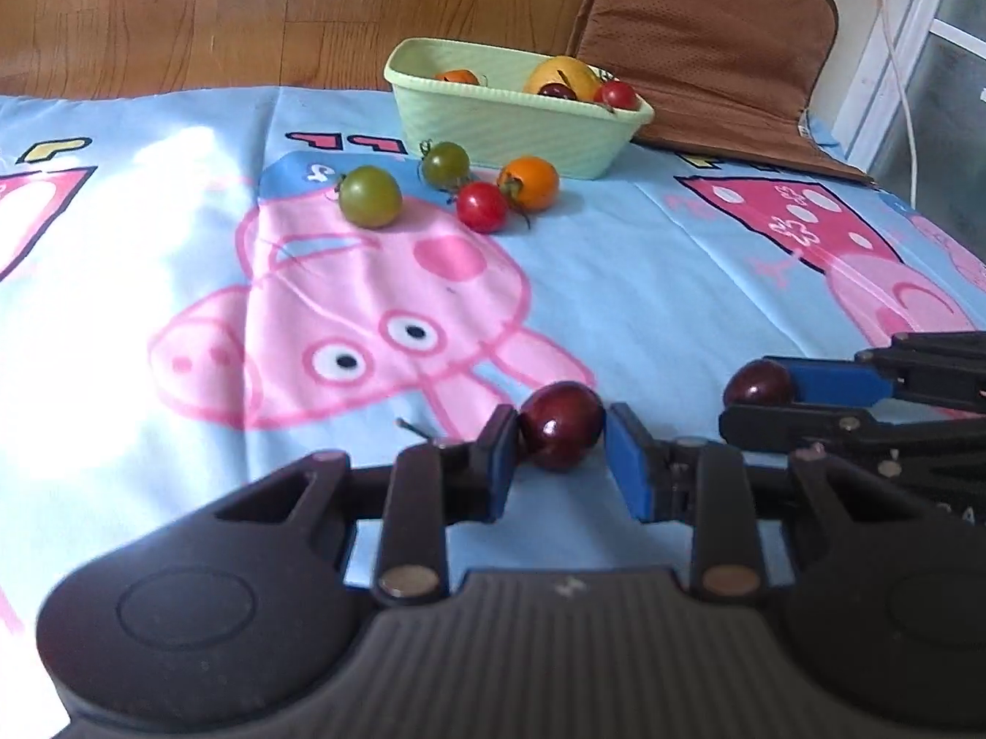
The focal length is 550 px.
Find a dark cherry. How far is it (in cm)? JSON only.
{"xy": [562, 417], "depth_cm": 14.5}
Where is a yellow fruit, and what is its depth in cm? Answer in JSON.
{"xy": [566, 71], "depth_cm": 35.5}
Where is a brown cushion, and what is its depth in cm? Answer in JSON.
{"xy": [721, 35], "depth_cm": 55.9}
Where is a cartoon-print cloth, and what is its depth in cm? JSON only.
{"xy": [184, 321], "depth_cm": 16.0}
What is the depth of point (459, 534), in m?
0.136
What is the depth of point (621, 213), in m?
0.319
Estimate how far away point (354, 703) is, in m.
0.038
